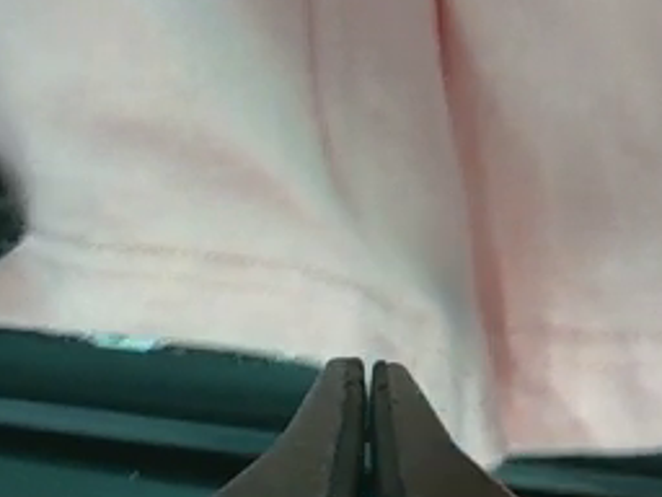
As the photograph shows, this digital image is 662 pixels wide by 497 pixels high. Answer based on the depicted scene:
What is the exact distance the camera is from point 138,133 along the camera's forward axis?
0.636 ft

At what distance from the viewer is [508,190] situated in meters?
0.169

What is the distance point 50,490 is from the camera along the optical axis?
28.6 centimetres

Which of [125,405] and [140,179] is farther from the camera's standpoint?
[125,405]

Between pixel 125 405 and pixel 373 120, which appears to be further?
pixel 125 405

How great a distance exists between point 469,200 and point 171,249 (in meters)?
0.067

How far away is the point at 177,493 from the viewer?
264 mm

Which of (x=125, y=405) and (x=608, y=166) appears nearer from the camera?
(x=608, y=166)

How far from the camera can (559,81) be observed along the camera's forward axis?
15.4 cm

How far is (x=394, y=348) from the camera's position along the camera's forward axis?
19.6 cm

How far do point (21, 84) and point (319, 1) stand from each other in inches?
2.62

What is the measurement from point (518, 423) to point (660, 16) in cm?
8.4

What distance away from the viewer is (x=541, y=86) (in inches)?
6.13

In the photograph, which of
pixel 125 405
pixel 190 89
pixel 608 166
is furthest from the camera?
pixel 125 405

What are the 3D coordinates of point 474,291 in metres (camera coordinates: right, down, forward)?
(0.026, 0.008, 0.180)

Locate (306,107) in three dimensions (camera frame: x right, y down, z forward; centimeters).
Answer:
(-0.4, -2.4, 17.3)

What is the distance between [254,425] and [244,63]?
10.0 centimetres

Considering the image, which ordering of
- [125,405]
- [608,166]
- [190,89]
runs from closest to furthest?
[608,166] < [190,89] < [125,405]

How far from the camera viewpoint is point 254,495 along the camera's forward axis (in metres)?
0.096

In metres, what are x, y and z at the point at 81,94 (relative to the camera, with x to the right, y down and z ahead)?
(-0.047, -0.029, 0.193)

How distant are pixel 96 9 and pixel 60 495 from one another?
15.6 cm

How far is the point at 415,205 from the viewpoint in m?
0.174

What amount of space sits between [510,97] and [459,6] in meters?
0.016
